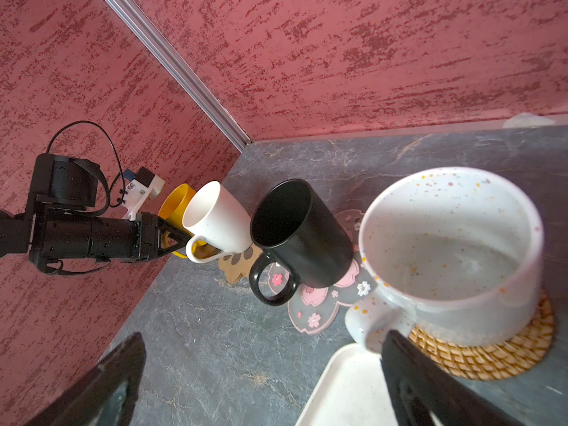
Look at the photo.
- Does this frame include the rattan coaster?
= yes
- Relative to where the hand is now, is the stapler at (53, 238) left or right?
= not in the image
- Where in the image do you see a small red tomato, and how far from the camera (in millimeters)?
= small red tomato not visible
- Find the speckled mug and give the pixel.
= (452, 254)
